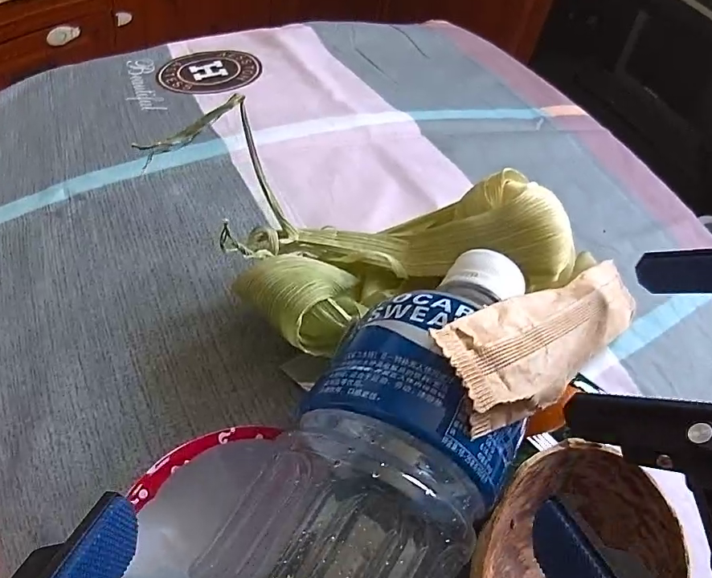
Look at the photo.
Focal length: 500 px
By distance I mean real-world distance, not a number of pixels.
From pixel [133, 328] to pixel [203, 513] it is 10.3 centimeters.
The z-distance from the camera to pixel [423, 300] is 14.1 centimeters.
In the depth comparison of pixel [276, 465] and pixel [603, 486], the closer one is pixel [276, 465].
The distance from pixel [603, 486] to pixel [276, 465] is 12.7 centimeters.
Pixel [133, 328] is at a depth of 19.4 centimeters.
